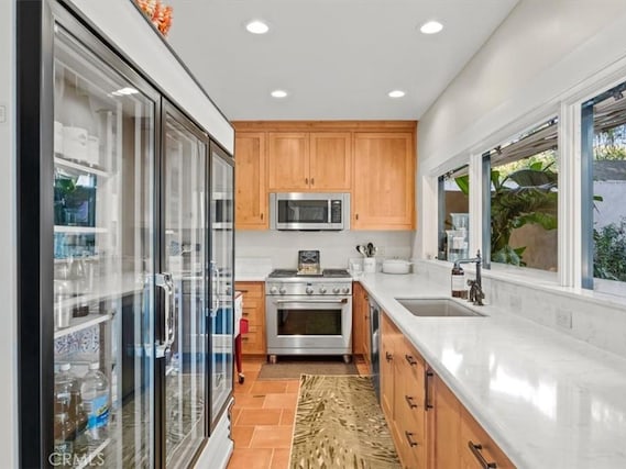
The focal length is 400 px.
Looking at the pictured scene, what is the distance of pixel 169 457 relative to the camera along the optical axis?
161 cm

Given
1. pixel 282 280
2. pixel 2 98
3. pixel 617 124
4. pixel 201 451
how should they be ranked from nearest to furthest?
pixel 2 98
pixel 617 124
pixel 201 451
pixel 282 280

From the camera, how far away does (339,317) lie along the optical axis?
4065 millimetres

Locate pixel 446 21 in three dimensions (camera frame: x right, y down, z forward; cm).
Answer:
(78, -125, 233)

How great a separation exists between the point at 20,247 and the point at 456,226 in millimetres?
3365

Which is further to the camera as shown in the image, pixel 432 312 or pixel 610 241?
pixel 432 312

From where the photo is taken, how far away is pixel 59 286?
1.19m

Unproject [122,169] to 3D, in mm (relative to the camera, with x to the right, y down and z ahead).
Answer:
(-660, -225, 1392)

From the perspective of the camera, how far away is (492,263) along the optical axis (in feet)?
9.19

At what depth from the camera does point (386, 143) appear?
450cm

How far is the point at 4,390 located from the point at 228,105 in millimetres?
3565

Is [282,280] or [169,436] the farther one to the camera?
[282,280]

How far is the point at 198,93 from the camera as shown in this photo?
1.87 meters

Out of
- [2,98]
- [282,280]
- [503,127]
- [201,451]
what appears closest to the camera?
[2,98]

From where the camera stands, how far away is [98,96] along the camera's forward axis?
1.29 meters

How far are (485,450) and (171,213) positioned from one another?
4.53 feet

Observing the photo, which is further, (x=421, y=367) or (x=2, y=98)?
(x=421, y=367)

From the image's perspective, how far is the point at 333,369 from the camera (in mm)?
3911

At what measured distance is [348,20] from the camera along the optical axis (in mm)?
2347

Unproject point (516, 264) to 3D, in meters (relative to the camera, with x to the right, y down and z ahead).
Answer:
(1.28, 0.19, 2.50)

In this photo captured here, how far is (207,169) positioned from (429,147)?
2.59 m

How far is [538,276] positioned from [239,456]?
202 cm

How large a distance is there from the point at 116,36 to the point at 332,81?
7.98ft
